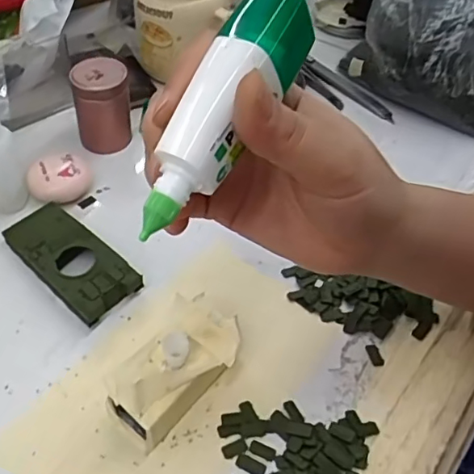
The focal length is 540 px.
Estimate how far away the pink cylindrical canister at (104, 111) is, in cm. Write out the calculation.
Edges: (94, 57), (112, 153)
Physical size ~ 8.1 cm
Size in the image = sqrt((112 - 94)**2 + (153 - 57)**2) = 98 px
Distance = focal length * physical size / size in the image = 540 * 8.1 / 98 = 44.6 cm
